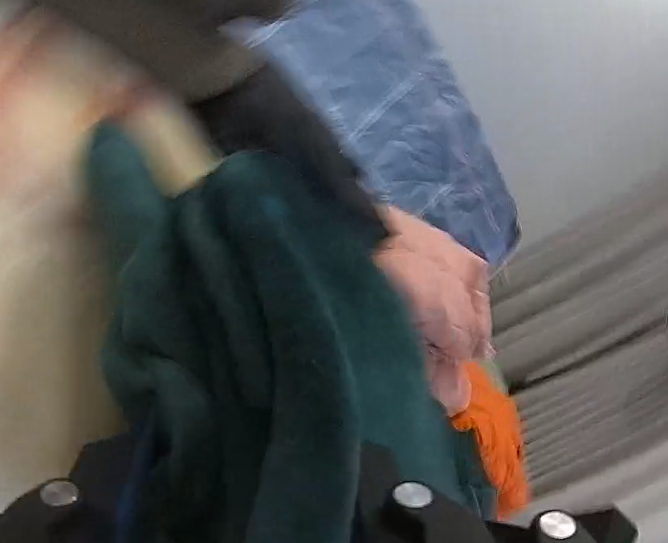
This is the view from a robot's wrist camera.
**What is the distance between the camera and point 189,144?
1) 50.9 cm 2) 75.9 cm 3) 34.1 cm**
3

**Where along the depth axis is point 486,528, counting from the camera?
1) 7.5 cm 2) 14.6 cm**
1

**Give an estimate of the distance between point 189,144 and point 629,262.
1) 372.0 cm 2) 776.4 cm 3) 85.4 cm 4) 178.3 cm**
4

**What's the depth of point 399,148 in this frame?
1) 121.2 cm 2) 55.4 cm 3) 265.3 cm**
1

**From point 486,183, how far is point 180,21?
1) 35.6 cm 2) 18.8 cm 3) 67.3 cm 4) 127.6 cm**
4

